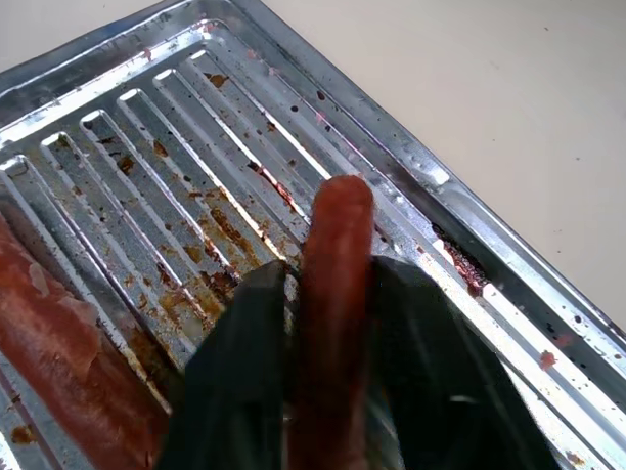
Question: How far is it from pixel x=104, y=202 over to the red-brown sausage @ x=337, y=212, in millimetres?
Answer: 72 millimeters

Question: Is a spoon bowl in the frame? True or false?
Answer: False

